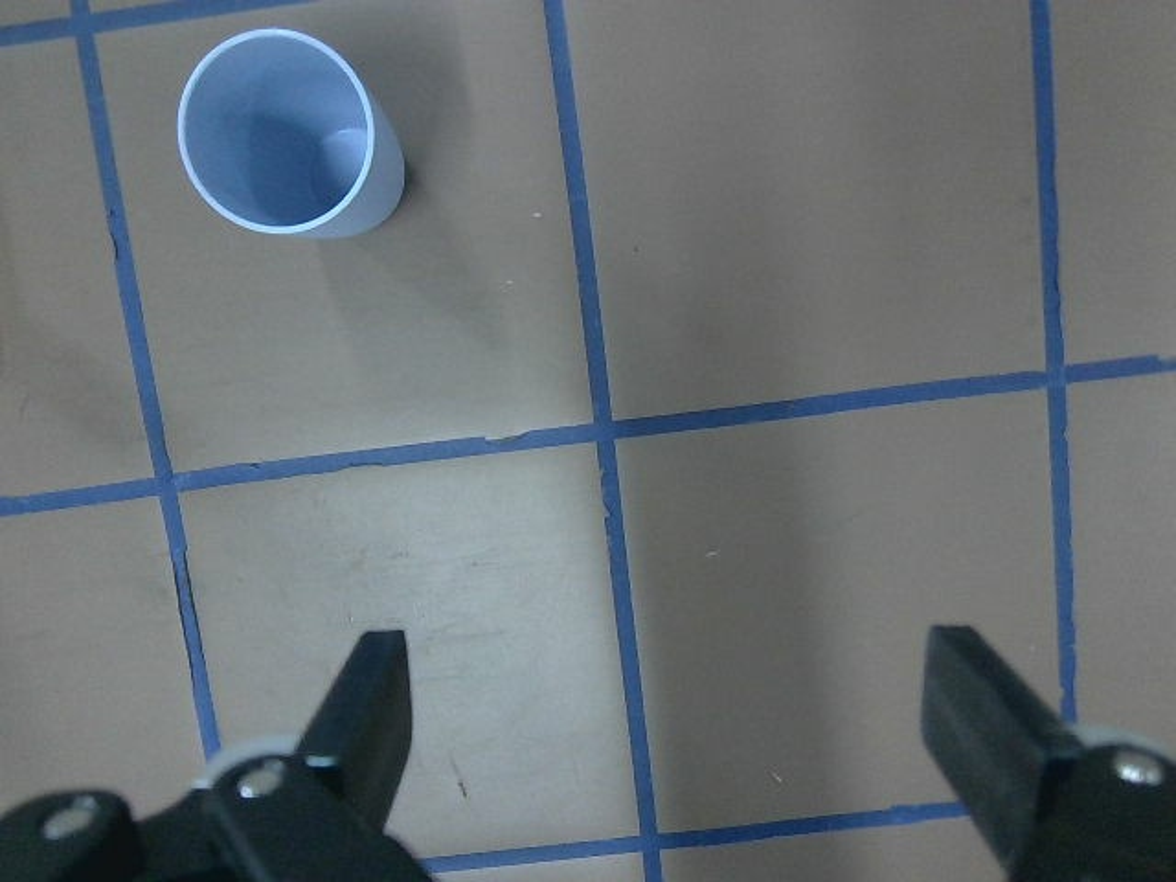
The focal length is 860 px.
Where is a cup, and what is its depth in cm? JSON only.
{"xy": [287, 146], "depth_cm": 42.2}
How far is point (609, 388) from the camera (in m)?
0.452
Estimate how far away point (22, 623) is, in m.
0.473
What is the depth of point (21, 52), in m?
0.432
